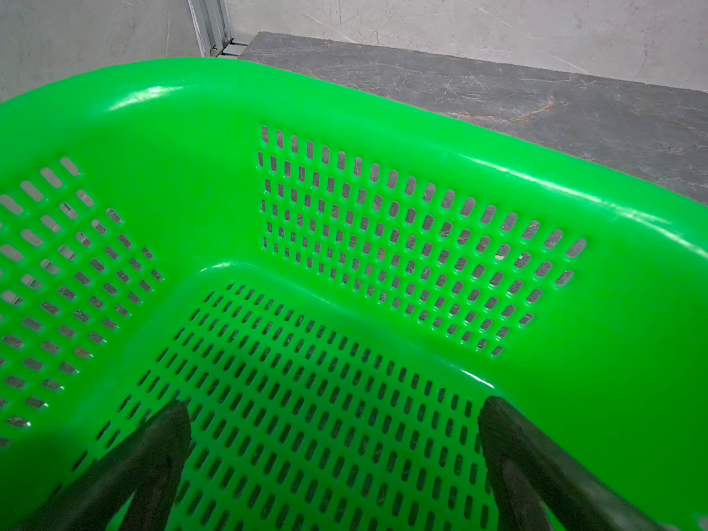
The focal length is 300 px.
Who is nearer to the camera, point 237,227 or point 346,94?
Point 346,94.
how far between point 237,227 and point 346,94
9.0cm.
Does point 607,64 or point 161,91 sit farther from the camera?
Point 607,64.
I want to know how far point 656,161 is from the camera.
26.6cm.
